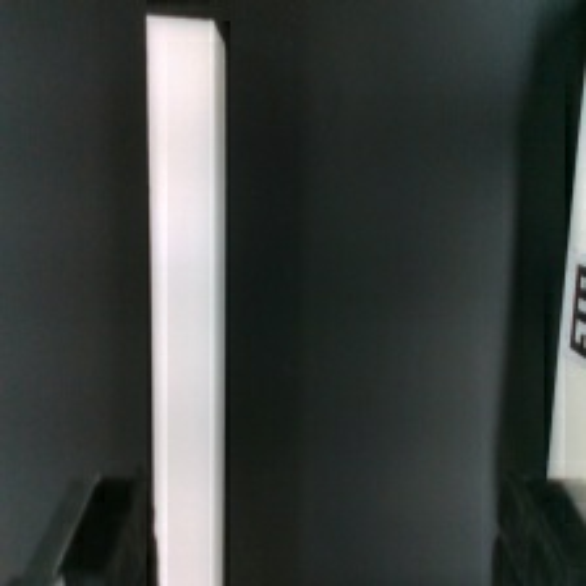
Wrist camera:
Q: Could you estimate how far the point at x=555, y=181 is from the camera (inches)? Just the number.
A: 7
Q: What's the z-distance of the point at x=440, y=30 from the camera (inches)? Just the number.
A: 6
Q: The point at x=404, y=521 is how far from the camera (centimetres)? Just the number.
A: 18
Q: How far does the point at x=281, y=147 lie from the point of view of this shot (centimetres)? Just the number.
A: 16
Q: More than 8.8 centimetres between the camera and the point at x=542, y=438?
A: yes
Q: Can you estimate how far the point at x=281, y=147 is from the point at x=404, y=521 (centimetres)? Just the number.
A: 11
